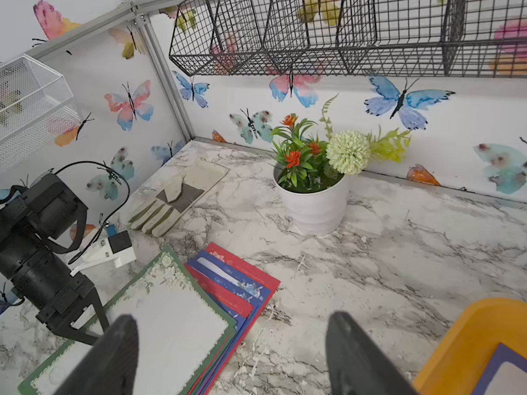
How far must the jaws travel forward to reach the level of the potted artificial plant @ (315,163)? 37.6 cm.
Do I correct left or right to get aligned with the potted artificial plant @ (315,163)? Right.
